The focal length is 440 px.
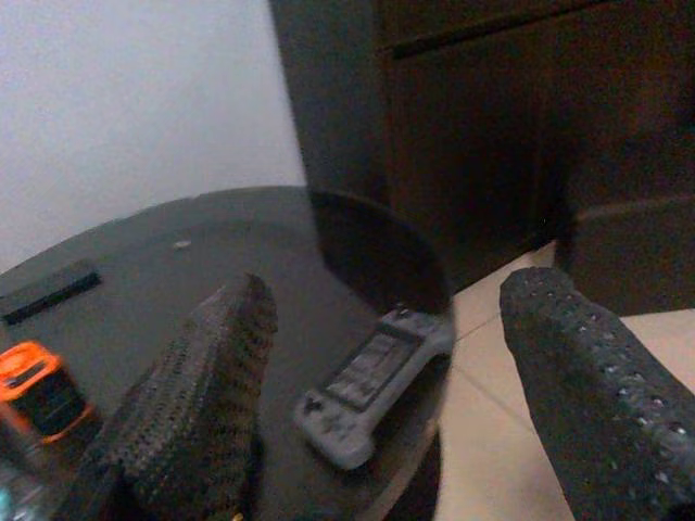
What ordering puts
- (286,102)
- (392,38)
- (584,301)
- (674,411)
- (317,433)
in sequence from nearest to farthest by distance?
1. (674,411)
2. (584,301)
3. (317,433)
4. (392,38)
5. (286,102)

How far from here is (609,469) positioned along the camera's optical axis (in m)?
0.061

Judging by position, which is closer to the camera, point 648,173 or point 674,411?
point 674,411

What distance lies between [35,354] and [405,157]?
26.98 inches

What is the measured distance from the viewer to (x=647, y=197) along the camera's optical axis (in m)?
0.872

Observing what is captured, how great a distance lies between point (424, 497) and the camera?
27.84 inches

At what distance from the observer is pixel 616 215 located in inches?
34.23

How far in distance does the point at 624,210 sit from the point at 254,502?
0.848 meters

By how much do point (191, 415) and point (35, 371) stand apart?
50.4cm

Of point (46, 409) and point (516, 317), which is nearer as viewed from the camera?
point (516, 317)

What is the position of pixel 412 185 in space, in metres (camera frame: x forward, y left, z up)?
(0.925, -0.132, 0.159)

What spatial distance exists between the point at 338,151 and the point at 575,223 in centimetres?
52.5

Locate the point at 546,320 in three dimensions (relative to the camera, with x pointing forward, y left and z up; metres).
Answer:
(0.079, -0.036, -0.011)

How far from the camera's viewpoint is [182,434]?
6.1 centimetres

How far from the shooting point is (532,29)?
2.959ft

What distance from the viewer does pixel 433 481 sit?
725mm

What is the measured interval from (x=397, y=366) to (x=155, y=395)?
1.328 ft

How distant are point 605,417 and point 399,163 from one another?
0.852m

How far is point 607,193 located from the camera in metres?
0.901

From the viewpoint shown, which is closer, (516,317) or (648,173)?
(516,317)

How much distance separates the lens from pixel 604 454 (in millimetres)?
62

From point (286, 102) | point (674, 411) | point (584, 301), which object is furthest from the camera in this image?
point (286, 102)

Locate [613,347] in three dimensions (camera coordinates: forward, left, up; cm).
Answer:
(6.8, -4.1, -1.4)
